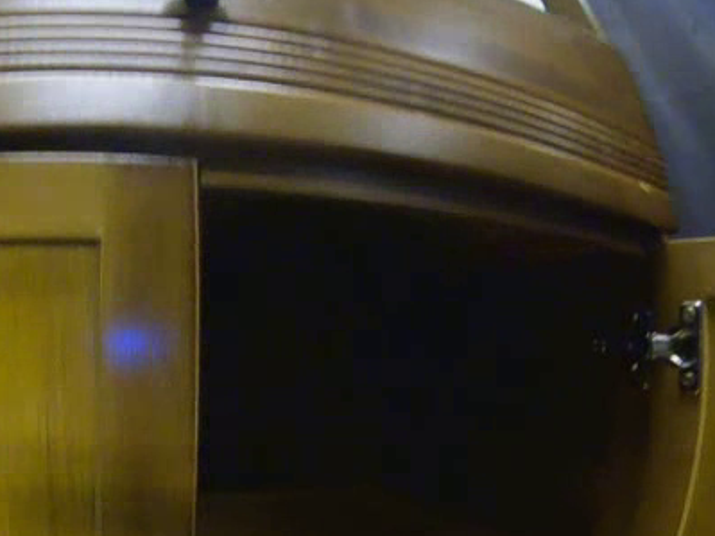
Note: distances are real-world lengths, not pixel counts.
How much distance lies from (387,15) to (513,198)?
0.103m

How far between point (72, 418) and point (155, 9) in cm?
16.8

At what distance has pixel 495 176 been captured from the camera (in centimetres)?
23.9

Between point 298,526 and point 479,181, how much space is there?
0.954ft

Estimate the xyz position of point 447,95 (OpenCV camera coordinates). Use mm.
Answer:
(44, -85, 239)

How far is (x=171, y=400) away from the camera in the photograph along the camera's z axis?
0.168 m

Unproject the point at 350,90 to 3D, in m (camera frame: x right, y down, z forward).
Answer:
(0.002, -0.078, 0.215)

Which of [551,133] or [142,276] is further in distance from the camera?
[551,133]

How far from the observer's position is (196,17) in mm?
191

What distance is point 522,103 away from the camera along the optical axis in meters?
0.263

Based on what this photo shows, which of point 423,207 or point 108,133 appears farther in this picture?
point 423,207

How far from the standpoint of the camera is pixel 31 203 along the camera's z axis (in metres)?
0.154

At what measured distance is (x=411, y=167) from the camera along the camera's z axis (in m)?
0.222

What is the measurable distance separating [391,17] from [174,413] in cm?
20.9

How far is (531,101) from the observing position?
267 millimetres

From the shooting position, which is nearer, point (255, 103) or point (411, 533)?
point (255, 103)

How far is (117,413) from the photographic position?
159 millimetres
